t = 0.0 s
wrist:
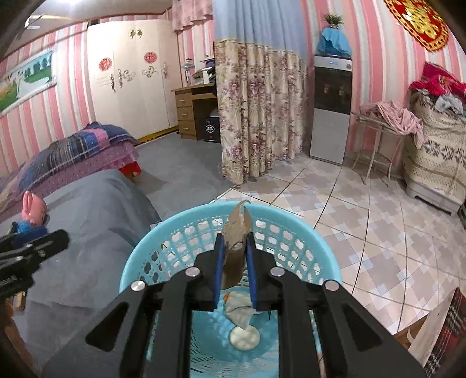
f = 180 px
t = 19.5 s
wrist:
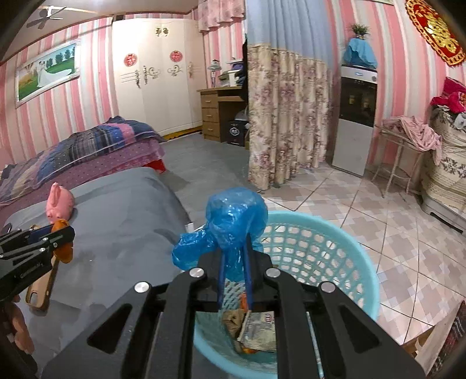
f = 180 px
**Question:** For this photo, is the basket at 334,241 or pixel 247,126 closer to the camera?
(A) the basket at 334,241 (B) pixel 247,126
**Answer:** A

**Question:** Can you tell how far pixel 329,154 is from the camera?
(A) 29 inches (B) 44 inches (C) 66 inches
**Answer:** C

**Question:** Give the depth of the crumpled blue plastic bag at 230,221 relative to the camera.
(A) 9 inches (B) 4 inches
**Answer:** B

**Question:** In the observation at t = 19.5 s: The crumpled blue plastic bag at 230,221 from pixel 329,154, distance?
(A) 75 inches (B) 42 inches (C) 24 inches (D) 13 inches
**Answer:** A

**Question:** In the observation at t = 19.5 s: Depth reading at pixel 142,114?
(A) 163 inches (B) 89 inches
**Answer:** B

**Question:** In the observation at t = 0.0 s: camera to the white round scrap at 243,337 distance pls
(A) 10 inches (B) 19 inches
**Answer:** A

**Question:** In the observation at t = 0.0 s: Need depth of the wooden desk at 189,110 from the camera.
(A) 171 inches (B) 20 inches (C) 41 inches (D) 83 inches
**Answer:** D

